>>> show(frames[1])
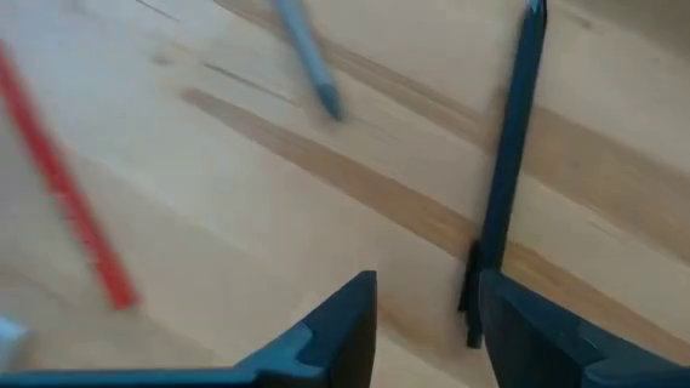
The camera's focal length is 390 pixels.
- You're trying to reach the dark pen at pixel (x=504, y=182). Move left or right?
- Easy: right.
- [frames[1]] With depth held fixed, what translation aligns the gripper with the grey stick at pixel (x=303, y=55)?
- Correction is 5.0 centimetres left and 6.3 centimetres up.
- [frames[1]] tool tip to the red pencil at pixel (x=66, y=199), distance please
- I'd put it at 17.2 centimetres.
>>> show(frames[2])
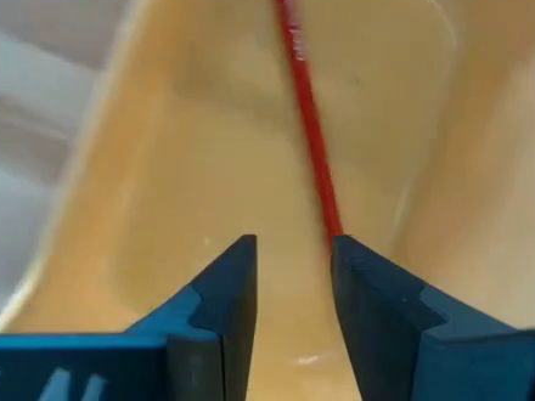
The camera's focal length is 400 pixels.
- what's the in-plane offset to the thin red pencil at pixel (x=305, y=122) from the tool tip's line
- The move is 0.8 centimetres right and 2.1 centimetres up.
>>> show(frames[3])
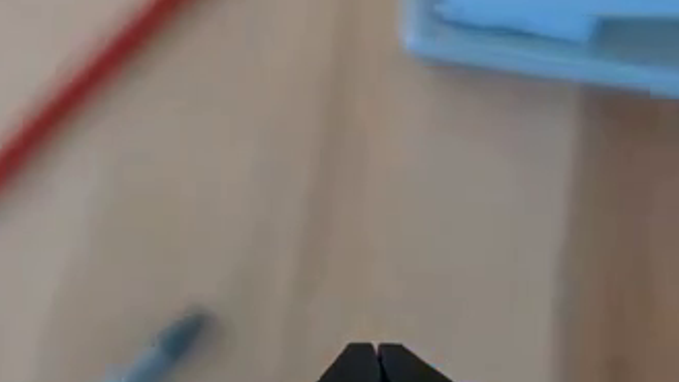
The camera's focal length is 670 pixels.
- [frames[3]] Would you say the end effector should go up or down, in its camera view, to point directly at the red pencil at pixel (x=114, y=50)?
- Up.
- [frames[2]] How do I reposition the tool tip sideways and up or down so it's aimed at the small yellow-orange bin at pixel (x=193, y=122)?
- The offset is 3.8 centimetres left and 2.3 centimetres up.
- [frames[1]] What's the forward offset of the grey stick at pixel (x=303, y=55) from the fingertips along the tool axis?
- Around 8.7 centimetres forward.
